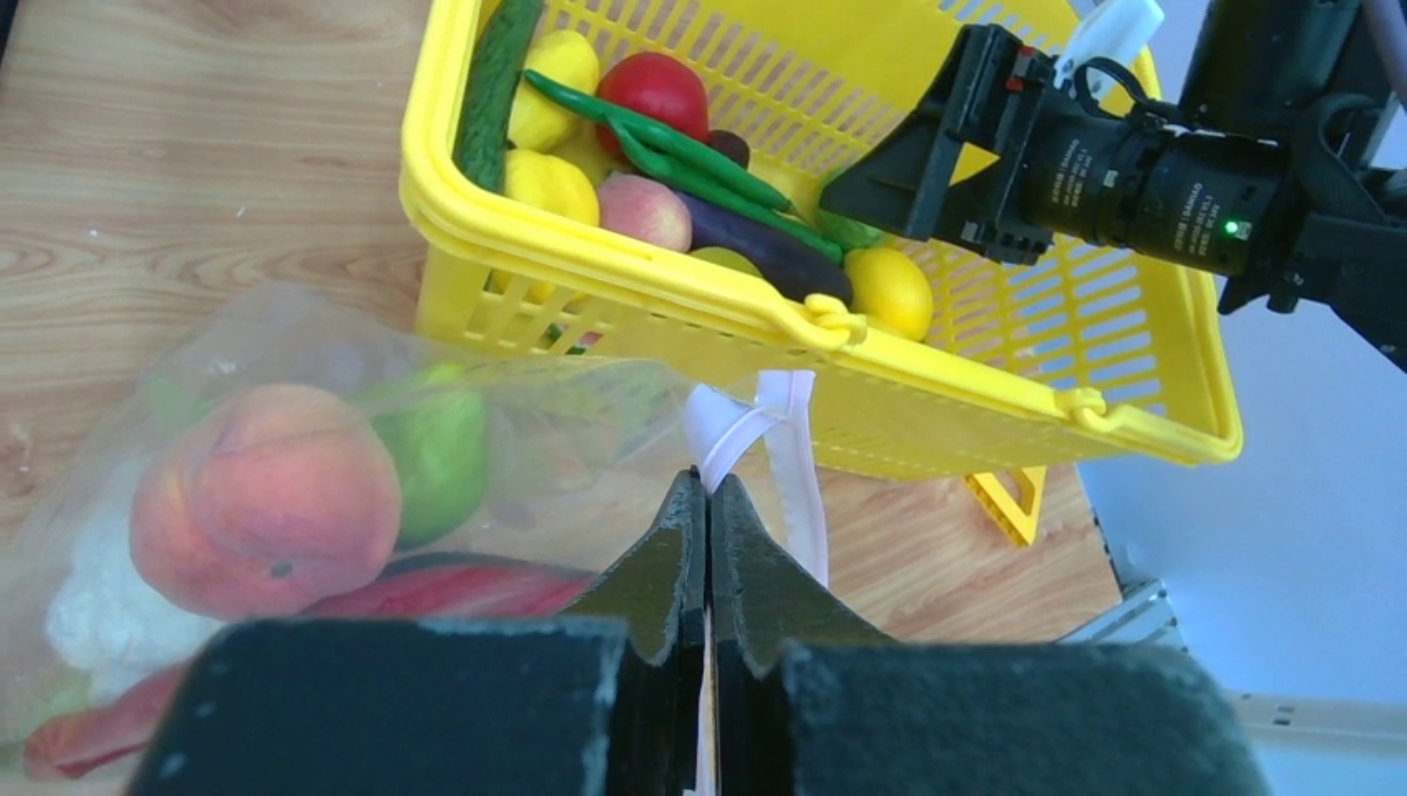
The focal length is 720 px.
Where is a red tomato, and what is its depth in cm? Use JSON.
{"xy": [652, 83], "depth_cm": 46.8}
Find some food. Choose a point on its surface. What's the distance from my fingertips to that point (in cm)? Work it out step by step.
Where the fingertips would meet: pixel (709, 489), depth ≈ 14.9 cm
Food: pixel (642, 208), depth ≈ 44.2 cm
Ahead = object depth − fingertip depth = 44.2 − 14.9 = 29.3 cm
Right of the fingertips ≈ -4.4 cm
Down from the fingertips ≈ -13.9 cm
Total distance = √(ahead² + right² + down²) = √(29.3² + (-4.4)² + (-13.9)²) = 32.7 cm
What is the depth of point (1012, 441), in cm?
38.3
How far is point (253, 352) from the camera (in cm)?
35.6
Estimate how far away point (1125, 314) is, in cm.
45.7
